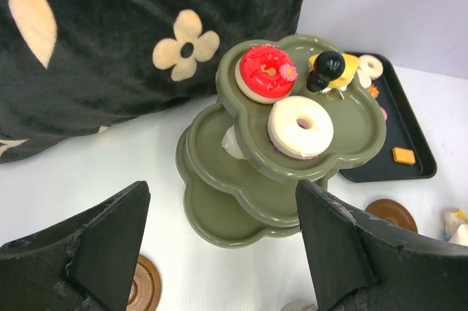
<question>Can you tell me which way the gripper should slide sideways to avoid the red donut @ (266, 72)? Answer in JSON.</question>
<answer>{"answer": "left"}</answer>
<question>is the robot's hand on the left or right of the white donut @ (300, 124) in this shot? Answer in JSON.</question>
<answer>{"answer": "left"}</answer>
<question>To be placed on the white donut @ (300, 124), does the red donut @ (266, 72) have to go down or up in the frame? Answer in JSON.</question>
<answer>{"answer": "down"}</answer>
